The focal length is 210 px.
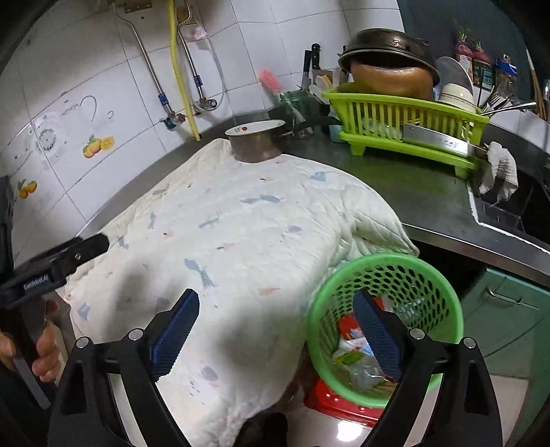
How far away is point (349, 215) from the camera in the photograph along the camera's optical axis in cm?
36.6

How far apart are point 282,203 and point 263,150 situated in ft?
0.758

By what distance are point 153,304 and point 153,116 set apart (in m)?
0.538

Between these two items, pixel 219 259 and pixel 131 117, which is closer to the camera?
pixel 219 259

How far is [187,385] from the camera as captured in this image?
0.204m

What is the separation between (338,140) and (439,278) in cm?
49.1

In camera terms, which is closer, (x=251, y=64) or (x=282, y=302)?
(x=282, y=302)

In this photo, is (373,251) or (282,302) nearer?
(282,302)

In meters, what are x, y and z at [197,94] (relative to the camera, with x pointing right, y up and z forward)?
(-0.258, 0.469, 0.567)

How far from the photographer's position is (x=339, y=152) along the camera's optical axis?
549 millimetres

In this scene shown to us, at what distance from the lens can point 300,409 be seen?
67.9 cm

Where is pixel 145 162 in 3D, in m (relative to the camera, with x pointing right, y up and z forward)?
(-0.389, 0.214, 0.530)

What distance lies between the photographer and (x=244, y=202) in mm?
456

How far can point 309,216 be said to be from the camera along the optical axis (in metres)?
0.375

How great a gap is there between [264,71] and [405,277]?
712 mm

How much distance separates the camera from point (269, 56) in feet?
1.873

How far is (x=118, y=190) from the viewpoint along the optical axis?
479 millimetres

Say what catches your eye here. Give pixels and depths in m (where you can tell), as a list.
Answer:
- green perforated basket (426, 285): 0.317 m
- cloth (234, 241): 0.377 m
- lime dish rack (406, 117): 0.354 m
- red stool (339, 406): 0.368 m
- sink (516, 206)
- steel pot (256, 143): 0.549 m
